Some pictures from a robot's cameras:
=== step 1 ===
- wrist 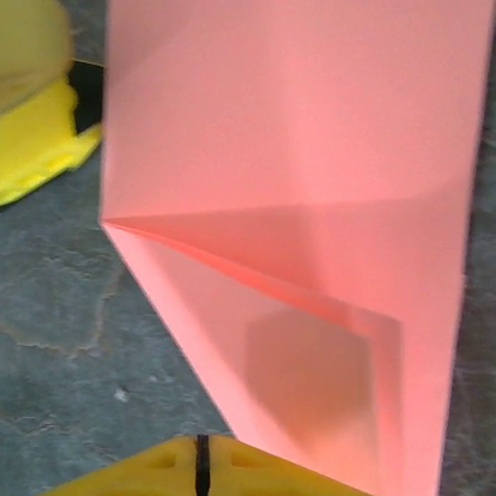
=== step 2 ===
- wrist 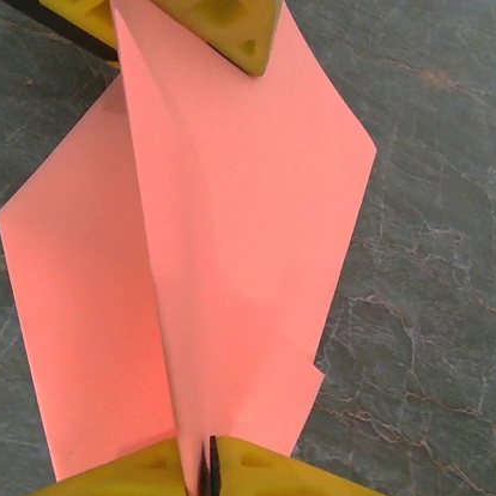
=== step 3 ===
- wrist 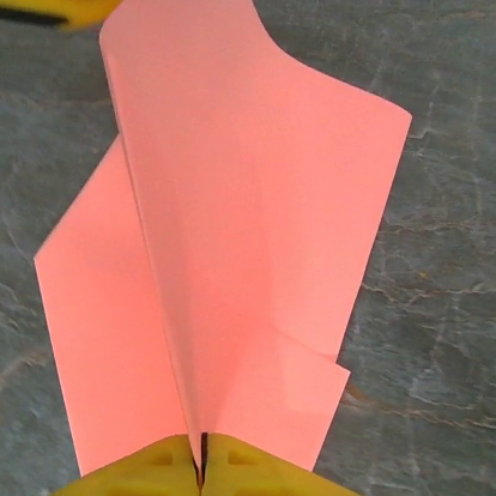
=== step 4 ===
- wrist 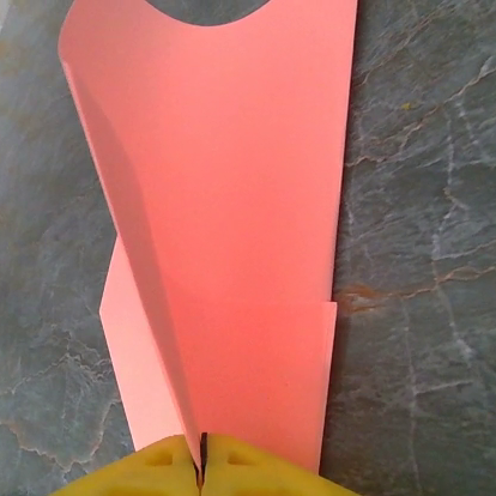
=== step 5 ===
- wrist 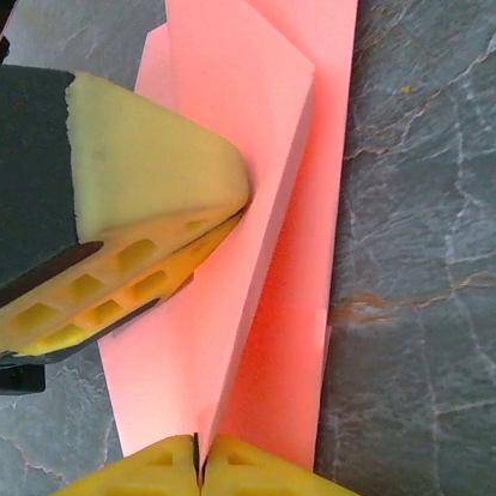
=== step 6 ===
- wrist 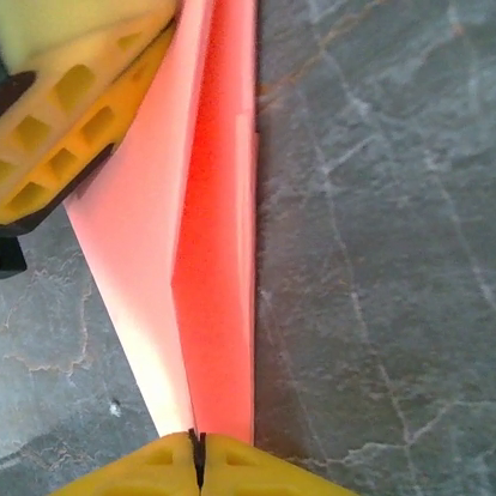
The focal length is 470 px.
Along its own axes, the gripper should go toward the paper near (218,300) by zero centimetres right and three centimetres up.
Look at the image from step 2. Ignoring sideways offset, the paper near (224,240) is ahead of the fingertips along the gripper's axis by six centimetres.
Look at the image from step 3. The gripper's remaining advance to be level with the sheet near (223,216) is seven centimetres.
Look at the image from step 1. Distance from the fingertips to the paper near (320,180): seven centimetres.
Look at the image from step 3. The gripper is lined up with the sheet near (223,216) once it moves one centimetre right and three centimetres up.
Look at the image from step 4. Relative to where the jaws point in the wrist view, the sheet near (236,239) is three centimetres up.
